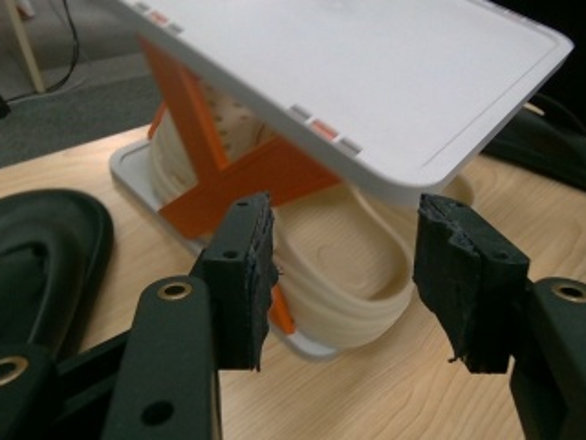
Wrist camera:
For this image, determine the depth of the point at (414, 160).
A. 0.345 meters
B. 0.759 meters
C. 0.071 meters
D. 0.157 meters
D.
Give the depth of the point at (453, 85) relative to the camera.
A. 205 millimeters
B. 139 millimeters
A.
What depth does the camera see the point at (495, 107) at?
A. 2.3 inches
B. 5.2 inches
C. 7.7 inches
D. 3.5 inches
C.
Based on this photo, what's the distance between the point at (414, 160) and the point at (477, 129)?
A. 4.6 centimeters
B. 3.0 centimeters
A.
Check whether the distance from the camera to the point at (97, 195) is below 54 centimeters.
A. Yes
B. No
A.
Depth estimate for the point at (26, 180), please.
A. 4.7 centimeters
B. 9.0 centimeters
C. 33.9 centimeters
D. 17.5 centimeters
C.
